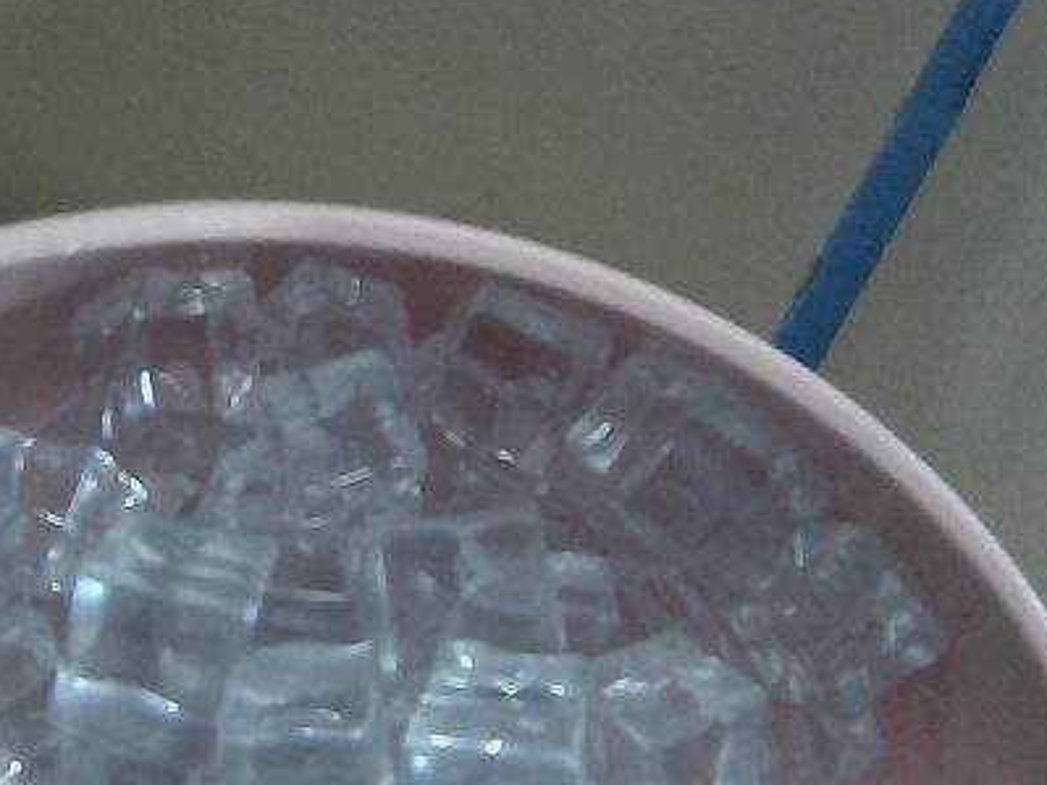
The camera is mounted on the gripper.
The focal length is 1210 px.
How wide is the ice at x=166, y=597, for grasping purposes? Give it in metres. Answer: Looks like 0.022 metres.
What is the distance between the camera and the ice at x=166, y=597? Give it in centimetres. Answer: I'd say 15.8 centimetres.
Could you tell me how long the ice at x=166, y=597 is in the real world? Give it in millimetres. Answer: Estimated 32 millimetres.
